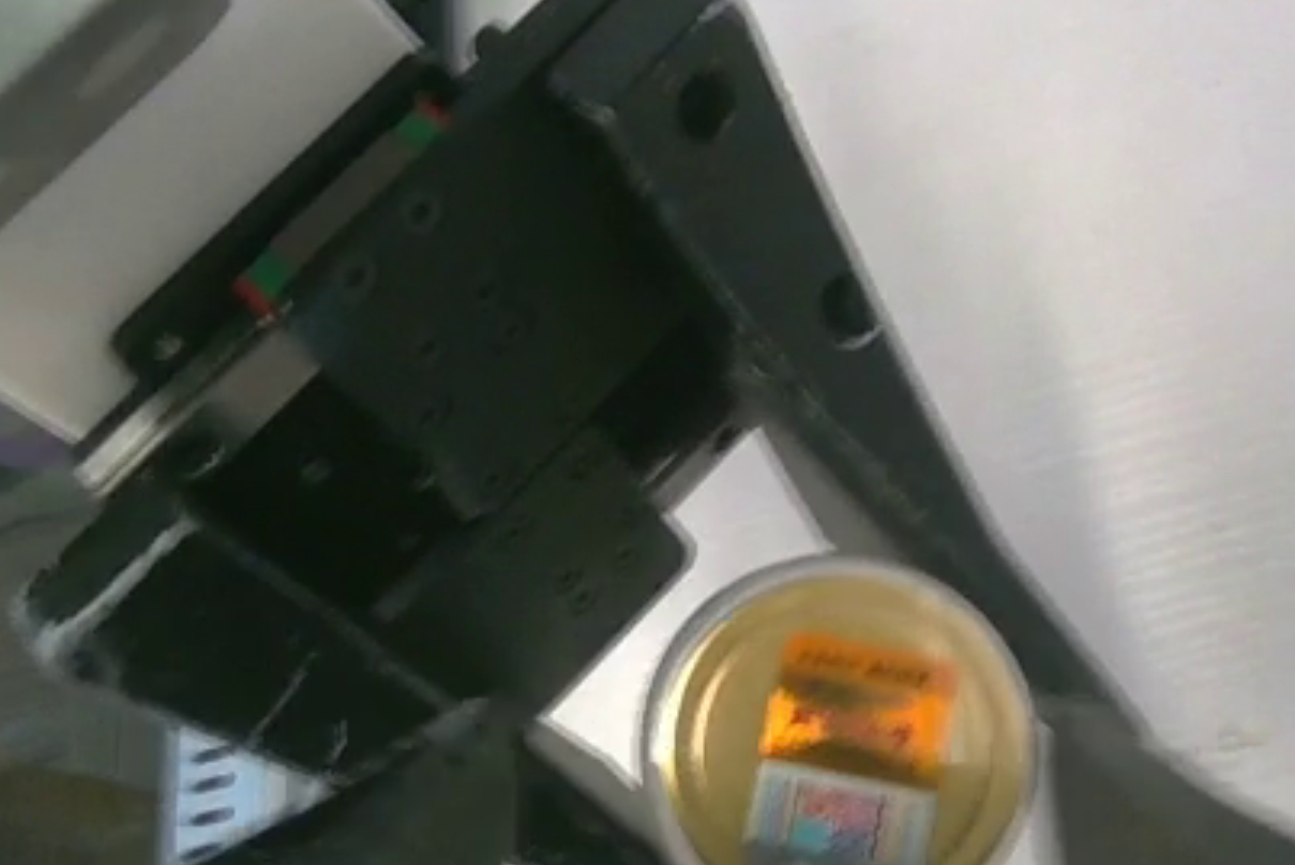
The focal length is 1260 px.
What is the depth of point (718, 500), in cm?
36.1
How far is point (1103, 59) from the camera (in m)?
0.356
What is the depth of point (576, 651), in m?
0.203
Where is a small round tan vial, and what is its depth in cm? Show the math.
Location: (837, 728)
Endpoints: (644, 754), (1036, 754)
Apparent size = 1036 - 644 = 392 px
True size ≈ 4.1 cm
Distance from the camera = focal length * true size / apparent size = 1260 * 4.1 / 392 = 13.2 cm
